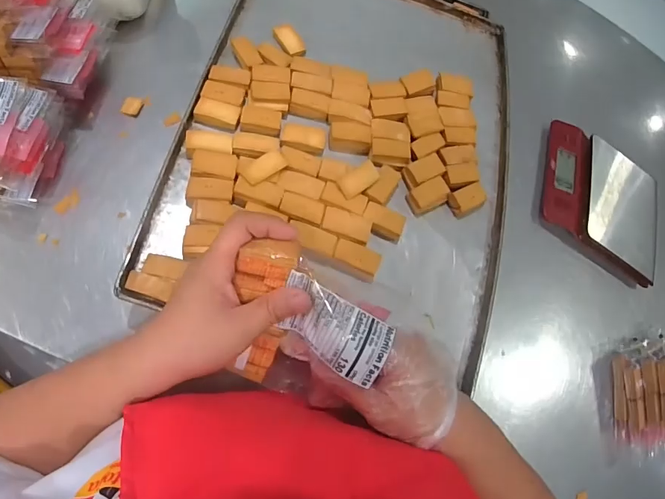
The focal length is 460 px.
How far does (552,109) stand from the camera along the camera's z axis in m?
2.029

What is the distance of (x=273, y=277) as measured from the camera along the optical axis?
0.277 metres

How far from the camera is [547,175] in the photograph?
514 millimetres

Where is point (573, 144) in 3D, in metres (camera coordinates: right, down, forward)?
(0.317, -0.131, 0.515)

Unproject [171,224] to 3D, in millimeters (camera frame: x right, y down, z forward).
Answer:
(-134, -22, 368)

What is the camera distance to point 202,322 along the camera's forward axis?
259 mm

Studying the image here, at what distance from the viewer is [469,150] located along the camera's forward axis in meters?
0.445

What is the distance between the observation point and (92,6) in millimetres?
374

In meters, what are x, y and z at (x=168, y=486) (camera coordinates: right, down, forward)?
(-0.078, 0.123, 0.202)

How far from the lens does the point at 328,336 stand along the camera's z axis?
0.277 metres

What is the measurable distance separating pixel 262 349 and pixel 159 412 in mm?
84

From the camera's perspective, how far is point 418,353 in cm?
28.5

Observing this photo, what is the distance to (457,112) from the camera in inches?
17.95
